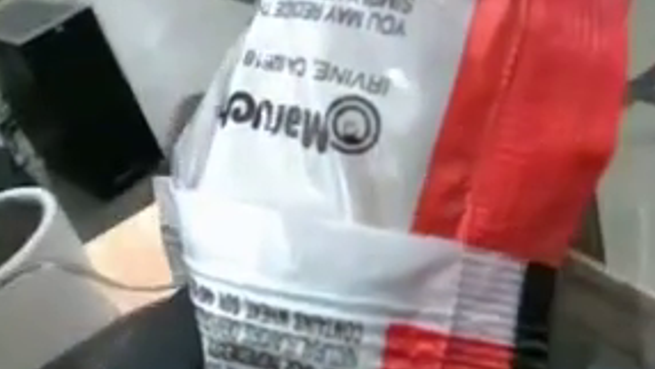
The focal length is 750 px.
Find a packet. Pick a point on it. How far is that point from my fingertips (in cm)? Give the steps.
Where the fingertips would meet: pixel (315, 316), depth ≈ 10.9 cm
Packet: pixel (392, 152), depth ≈ 7.4 cm
Ahead = object depth − fingertip depth = 7.4 − 10.9 = -3.5 cm
Right of the fingertips ≈ 0.4 cm
Down from the fingertips ≈ -2.2 cm
Total distance = √(ahead² + right² + down²) = √((-3.5)² + 0.4² + (-2.2)²) = 4.2 cm
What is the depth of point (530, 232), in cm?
7.4
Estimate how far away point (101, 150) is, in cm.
221.8
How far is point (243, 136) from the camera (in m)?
0.079
